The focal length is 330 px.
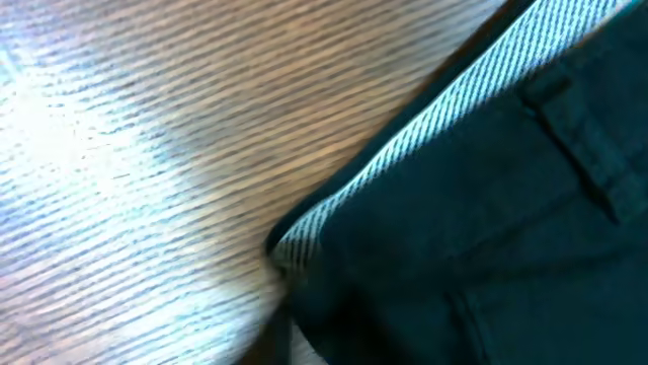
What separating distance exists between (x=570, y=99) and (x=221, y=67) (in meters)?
0.104

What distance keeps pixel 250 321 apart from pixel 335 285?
28 mm

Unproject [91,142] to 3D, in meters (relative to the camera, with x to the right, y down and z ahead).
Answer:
(-0.058, -0.010, 0.081)

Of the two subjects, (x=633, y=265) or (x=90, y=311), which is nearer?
(x=90, y=311)

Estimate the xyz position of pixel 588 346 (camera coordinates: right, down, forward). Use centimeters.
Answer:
(9.8, 6.0, 12.0)

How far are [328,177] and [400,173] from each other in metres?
0.023

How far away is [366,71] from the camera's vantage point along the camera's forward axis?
0.282 ft

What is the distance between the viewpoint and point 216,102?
0.082m

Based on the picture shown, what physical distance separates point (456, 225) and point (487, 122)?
3.4 centimetres

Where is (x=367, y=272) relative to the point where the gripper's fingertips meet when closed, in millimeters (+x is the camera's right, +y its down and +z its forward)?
(14, -6, 7)

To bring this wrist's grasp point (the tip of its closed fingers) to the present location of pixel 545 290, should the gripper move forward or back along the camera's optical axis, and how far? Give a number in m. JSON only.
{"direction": "forward", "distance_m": 0.020}

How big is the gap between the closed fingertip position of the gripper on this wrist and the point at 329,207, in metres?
0.027

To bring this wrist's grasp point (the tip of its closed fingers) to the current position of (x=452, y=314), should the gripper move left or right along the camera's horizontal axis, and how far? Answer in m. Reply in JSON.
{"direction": "right", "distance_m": 0.045}

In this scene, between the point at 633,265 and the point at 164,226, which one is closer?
the point at 164,226

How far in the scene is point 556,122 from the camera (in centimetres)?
10.3

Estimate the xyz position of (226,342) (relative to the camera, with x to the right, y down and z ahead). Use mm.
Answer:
(-30, 49, 100)

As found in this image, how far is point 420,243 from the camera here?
10.4 centimetres

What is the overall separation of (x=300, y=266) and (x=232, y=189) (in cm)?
3.0

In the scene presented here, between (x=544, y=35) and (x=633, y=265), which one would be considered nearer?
(x=544, y=35)

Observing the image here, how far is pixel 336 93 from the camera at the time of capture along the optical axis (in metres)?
0.086

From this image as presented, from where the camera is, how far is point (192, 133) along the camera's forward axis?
0.083 metres

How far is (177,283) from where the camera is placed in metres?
0.093

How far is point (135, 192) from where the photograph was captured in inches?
3.36

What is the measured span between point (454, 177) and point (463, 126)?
0.016 meters

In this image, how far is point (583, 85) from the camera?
100 millimetres
